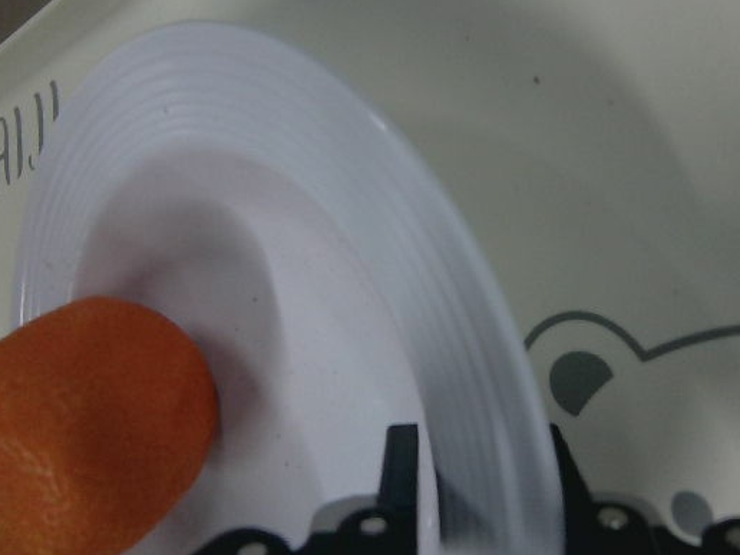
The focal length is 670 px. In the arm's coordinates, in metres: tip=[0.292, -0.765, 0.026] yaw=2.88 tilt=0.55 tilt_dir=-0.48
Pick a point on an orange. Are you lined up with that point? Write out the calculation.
Orange: pixel (89, 410)
Going straight down, the gripper lands at: (503, 442)
Gap right in the picture: about -0.085 m
Gap up in the picture: about 0.013 m
Picture right, in the arm's axes = (cos(yaw), sin(yaw)) = (cos(2.88), sin(2.88)) = (-0.966, 0.259)
Picture up, in the arm's axes = (-sin(yaw), cos(yaw)) = (-0.259, -0.966)
Move = gap right * picture right + gap up * picture up = -0.085 * (-0.966, 0.259) + 0.013 * (-0.259, -0.966) = (0.079, -0.035) m
Goal = tip + move = (0.292, -0.765) + (0.079, -0.035) = (0.371, -0.800) m
Length of the move = sqrt(0.079^2 + (-0.035)^2) = 0.086 m
Lined up (within 0.02 m)? 0.086 >= 0.02, so no
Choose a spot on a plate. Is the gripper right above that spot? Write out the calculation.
Plate: pixel (215, 185)
Going straight down, the gripper lands at: (503, 442)
Gap right in the picture: about -0.067 m
Gap up in the picture: about 0.070 m
Picture right, in the arm's axes = (cos(yaw), sin(yaw)) = (cos(2.88), sin(2.88)) = (-0.966, 0.259)
Picture up, in the arm's axes = (-sin(yaw), cos(yaw)) = (-0.259, -0.966)
Move = gap right * picture right + gap up * picture up = -0.067 * (-0.966, 0.259) + 0.070 * (-0.259, -0.966) = (0.047, -0.085) m
Goal = tip + move = (0.292, -0.765) + (0.047, -0.085) = (0.339, -0.850) m
Length of the move = sqrt(0.047^2 + (-0.085)^2) = 0.097 m
Lined up (within 0.02 m)? 0.097 >= 0.02, so no
